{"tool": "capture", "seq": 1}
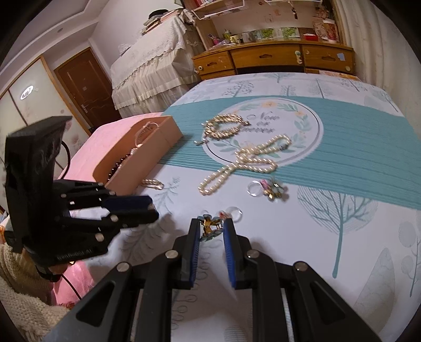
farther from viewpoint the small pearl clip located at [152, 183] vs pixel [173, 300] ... small pearl clip located at [152, 183]
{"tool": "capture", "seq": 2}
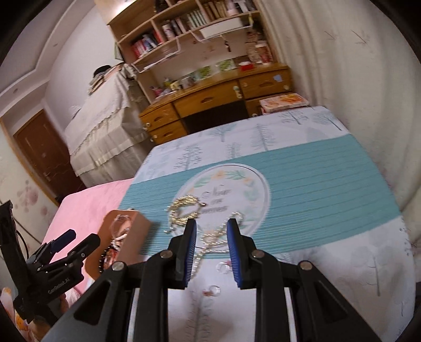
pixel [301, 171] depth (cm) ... 26.8
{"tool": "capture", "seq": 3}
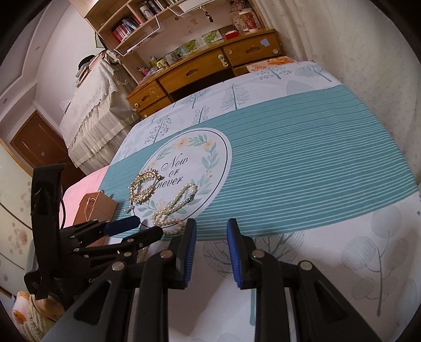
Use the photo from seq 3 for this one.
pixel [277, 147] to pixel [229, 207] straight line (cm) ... 9.6
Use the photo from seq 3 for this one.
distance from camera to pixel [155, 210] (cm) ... 22.6
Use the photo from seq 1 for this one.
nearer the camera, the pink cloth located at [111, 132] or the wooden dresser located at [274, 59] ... wooden dresser
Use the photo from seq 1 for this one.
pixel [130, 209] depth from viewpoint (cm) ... 16.0
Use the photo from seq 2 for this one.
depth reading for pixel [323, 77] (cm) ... 40.1
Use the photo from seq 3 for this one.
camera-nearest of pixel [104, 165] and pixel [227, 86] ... pixel [227, 86]
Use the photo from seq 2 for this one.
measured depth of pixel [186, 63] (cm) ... 124.1
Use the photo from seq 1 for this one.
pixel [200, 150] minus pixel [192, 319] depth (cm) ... 14.7
